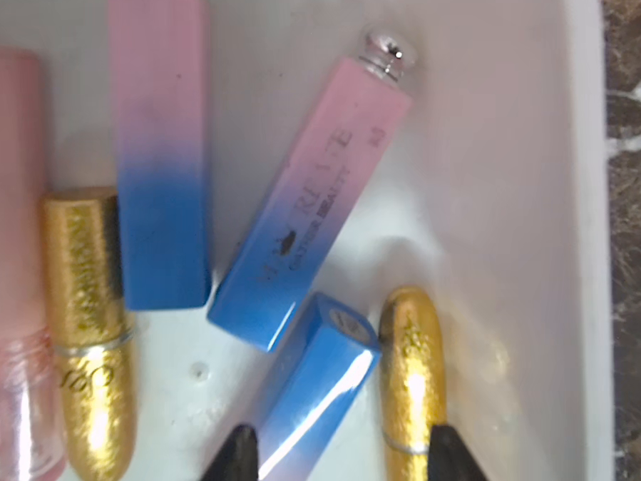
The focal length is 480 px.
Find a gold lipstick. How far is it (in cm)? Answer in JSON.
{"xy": [414, 419], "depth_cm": 13.1}
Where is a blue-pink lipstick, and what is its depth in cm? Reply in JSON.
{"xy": [319, 397], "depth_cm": 12.4}
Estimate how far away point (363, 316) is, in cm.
14.0
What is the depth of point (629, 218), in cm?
15.4
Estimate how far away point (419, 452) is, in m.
0.13
